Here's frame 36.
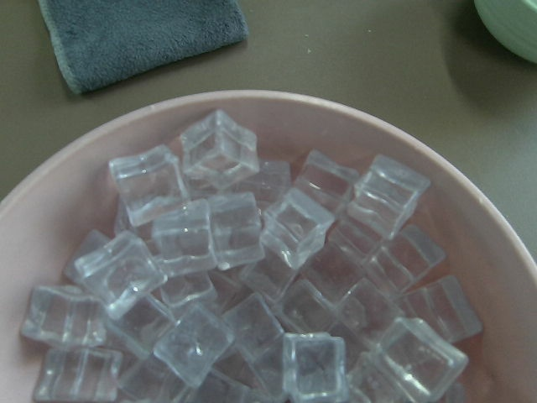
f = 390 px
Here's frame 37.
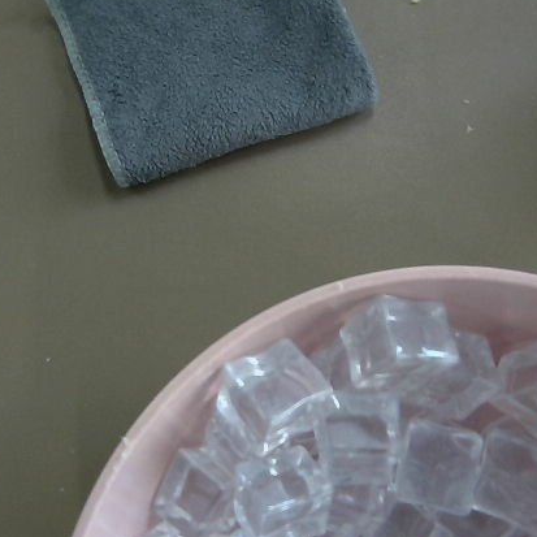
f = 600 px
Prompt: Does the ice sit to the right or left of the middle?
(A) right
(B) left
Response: (A)

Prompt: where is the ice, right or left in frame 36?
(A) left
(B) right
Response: (A)

